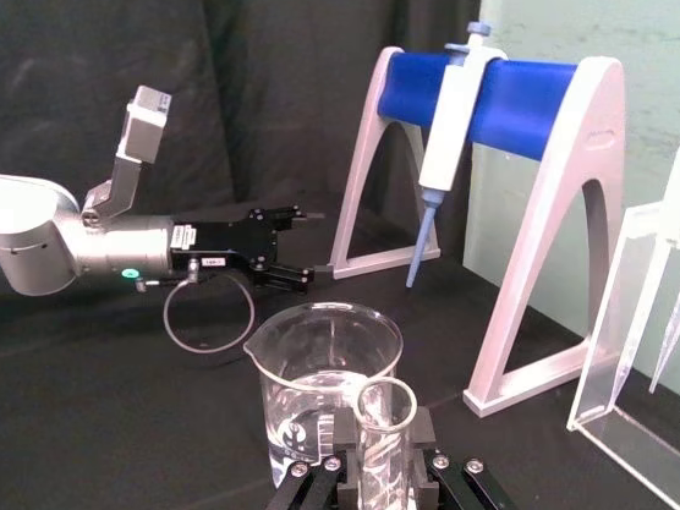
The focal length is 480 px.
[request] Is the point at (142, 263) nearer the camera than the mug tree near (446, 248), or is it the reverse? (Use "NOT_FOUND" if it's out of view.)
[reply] NOT_FOUND
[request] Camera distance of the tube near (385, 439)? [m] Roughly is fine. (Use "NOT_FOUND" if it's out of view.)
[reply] 0.14
